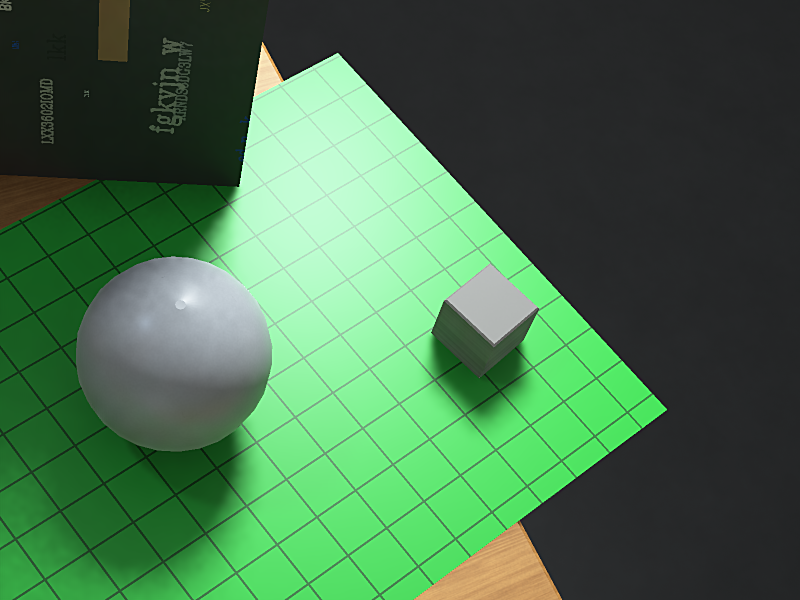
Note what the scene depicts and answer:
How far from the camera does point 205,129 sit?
0.579 metres

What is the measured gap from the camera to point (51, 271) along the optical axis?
578 mm

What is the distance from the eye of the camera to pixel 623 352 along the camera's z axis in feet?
5.411

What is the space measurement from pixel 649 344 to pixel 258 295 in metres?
1.119

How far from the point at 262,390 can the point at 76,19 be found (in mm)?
140

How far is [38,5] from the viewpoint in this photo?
0.515 m

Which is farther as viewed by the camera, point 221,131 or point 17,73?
point 221,131

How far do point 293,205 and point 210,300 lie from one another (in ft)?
0.370

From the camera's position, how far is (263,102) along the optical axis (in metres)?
0.637

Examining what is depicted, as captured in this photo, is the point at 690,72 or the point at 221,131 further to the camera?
the point at 690,72

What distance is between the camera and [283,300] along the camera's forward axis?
1.935 feet

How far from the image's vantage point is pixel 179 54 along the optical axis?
541mm

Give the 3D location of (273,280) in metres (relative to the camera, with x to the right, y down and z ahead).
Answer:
(-0.048, -0.007, 0.594)

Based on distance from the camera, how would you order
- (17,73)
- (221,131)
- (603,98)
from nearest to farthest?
(17,73) < (221,131) < (603,98)

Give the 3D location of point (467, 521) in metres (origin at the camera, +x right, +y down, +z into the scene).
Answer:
(0.024, 0.080, 0.556)

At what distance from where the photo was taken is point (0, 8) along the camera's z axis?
0.515 metres

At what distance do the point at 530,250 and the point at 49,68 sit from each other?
1.183 meters

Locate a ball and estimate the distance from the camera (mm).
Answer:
[173,354], 499 mm
